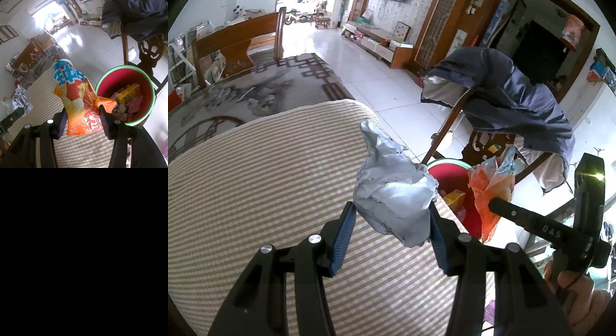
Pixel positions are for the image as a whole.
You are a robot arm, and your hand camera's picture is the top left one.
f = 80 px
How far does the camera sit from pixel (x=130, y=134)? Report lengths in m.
0.057
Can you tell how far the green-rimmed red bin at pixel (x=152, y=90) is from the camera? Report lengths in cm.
21.5
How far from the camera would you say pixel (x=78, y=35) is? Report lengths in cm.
241.8
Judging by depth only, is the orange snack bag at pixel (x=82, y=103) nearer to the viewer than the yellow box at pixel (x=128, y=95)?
Yes
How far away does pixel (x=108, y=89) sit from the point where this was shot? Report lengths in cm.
39.1
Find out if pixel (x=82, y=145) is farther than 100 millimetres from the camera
Yes
